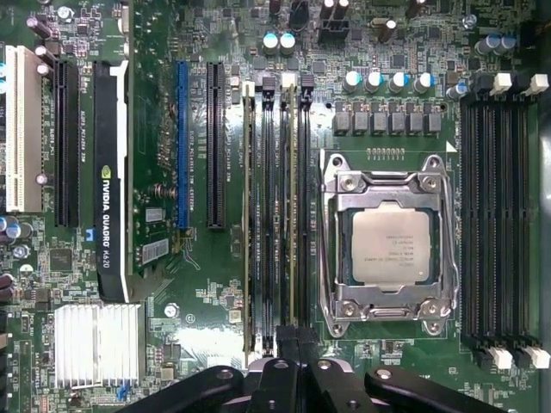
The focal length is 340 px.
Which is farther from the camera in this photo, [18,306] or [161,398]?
[18,306]

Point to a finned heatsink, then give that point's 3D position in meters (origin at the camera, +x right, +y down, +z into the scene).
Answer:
(97, 344), at (-0.093, 0.070, 0.179)

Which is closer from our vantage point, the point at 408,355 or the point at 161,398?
the point at 161,398

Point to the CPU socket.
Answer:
(389, 244)

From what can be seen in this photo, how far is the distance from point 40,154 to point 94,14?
0.275ft

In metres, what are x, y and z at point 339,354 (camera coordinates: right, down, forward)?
(0.037, 0.081, 0.192)

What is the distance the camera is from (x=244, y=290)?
18.5 cm

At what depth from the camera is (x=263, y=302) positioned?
0.189 m

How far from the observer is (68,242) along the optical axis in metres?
0.188

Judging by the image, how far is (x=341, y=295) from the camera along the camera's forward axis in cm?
18.7

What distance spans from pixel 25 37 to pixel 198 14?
9.6 centimetres

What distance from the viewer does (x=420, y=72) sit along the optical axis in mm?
195

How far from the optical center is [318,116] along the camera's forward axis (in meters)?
0.192

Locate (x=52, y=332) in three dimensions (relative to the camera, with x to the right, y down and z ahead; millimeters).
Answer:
(-124, 68, 189)

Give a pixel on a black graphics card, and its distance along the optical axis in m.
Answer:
[112,172], 0.121 m

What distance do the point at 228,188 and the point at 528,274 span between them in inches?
6.93

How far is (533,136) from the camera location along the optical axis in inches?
7.69

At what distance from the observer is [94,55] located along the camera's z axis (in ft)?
0.620

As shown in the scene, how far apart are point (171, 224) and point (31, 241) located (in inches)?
3.44

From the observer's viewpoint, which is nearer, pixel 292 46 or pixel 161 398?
pixel 161 398
